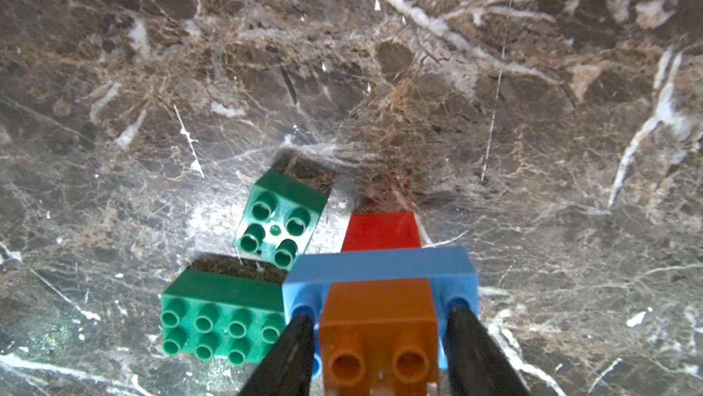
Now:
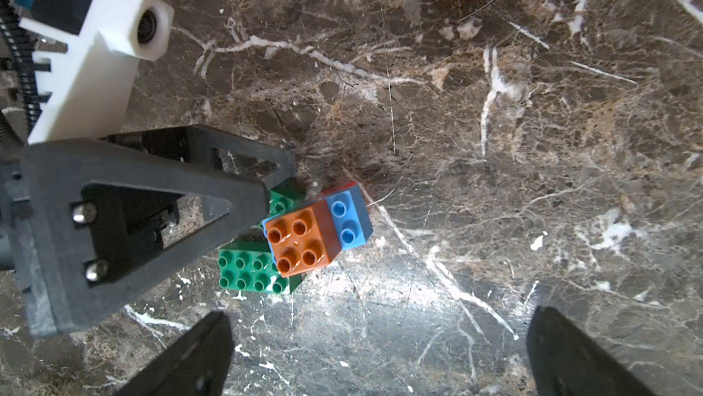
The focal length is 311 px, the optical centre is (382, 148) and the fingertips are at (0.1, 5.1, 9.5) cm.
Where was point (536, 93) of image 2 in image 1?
out of view
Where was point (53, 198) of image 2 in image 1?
out of view
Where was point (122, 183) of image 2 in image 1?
out of view
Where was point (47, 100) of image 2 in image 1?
out of view
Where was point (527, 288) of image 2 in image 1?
[605, 365]
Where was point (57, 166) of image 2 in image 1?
out of view
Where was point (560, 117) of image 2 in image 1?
out of view
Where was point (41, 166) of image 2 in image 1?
out of view
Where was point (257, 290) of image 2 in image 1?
[229, 359]
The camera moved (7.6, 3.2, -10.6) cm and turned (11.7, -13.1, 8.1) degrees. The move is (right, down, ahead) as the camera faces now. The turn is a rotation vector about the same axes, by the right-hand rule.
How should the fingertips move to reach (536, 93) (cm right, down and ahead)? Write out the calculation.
Match in image 1: out of view, so can't triangulate
Estimated depth ≈ 21.3 cm
Right of the camera ≈ 10.6 cm
Down from the camera ≈ -3.5 cm
From the fingertips = (right, down, depth) - fingertips = (10.6, -3.5, 21.3) - (0.1, 5.1, 9.5) = (10.5, -8.6, 11.8) cm
Between the fingers? no
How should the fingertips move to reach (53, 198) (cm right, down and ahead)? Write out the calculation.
Match in image 1: out of view, so can't triangulate
Estimated depth ≈ 11.1 cm
Right of the camera ≈ -11.8 cm
Down from the camera ≈ 1.6 cm
From the fingertips = (right, down, depth) - fingertips = (-11.8, 1.6, 11.1) - (0.1, 5.1, 9.5) = (-11.9, -3.5, 1.6) cm
Between the fingers? no
